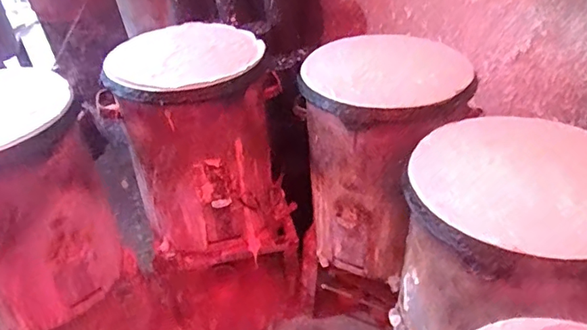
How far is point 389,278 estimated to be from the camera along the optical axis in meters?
1.311

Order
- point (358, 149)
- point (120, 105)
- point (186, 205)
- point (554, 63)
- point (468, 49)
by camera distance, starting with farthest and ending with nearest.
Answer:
point (468, 49)
point (554, 63)
point (186, 205)
point (120, 105)
point (358, 149)

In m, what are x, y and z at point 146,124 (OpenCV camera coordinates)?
(-0.347, -0.096, 1.237)

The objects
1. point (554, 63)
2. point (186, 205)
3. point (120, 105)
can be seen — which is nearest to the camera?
point (120, 105)

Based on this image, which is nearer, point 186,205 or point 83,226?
point 83,226

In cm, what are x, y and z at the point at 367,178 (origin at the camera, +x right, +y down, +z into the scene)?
(16.3, 3.0, 115.3)

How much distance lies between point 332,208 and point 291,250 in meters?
0.292

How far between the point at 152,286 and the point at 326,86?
0.813 metres

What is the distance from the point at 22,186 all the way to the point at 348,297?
0.897 meters

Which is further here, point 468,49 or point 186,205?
point 468,49

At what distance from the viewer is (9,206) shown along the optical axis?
1077 millimetres

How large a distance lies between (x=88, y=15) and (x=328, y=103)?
6.408 ft

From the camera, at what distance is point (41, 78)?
121.8cm

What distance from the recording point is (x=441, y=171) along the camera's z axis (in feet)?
2.853

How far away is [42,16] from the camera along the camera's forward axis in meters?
2.530

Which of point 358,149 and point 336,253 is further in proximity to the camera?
point 336,253

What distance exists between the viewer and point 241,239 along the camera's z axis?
4.723 feet

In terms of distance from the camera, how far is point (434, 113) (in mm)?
1108

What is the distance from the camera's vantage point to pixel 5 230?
3.639 feet

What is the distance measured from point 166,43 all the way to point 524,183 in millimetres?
921

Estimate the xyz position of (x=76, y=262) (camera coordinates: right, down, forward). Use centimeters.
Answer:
(-50.4, 22.5, 121.9)

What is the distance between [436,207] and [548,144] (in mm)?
265

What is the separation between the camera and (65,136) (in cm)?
104.6
